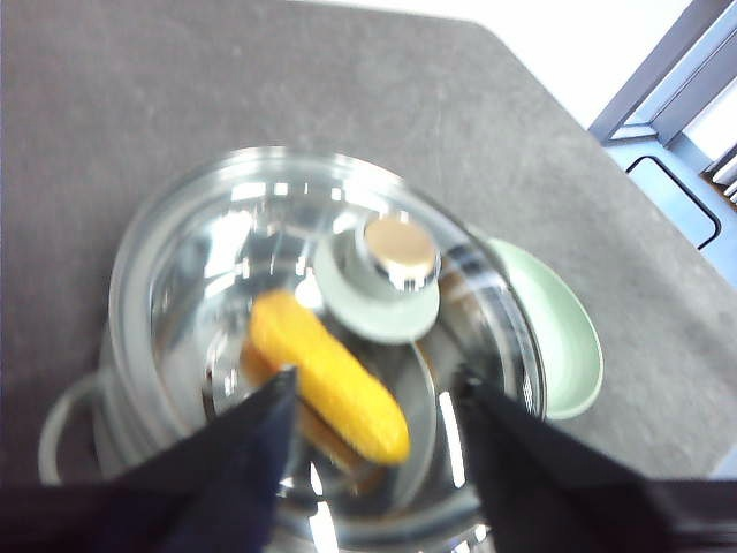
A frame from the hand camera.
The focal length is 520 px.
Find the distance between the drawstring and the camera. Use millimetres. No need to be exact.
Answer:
drawstring not found
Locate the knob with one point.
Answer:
<399, 256>
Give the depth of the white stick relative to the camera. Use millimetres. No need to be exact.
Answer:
white stick not visible
